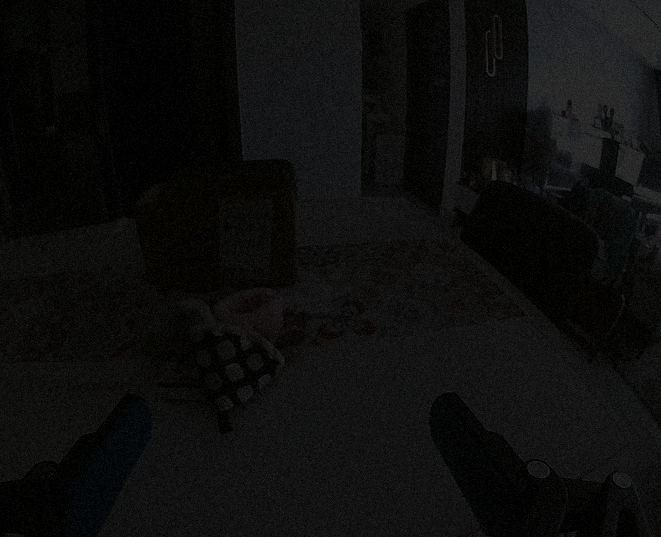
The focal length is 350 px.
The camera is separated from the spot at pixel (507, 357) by 40.2 centimetres.
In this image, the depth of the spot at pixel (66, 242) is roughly 72.3 centimetres.
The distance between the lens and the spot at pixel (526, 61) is 229.6 centimetres.
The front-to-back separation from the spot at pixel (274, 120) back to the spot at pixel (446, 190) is 143.7 centimetres.
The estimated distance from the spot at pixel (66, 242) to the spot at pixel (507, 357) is 99.7 centimetres.
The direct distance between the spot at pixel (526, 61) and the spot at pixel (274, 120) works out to 242.1 centimetres.
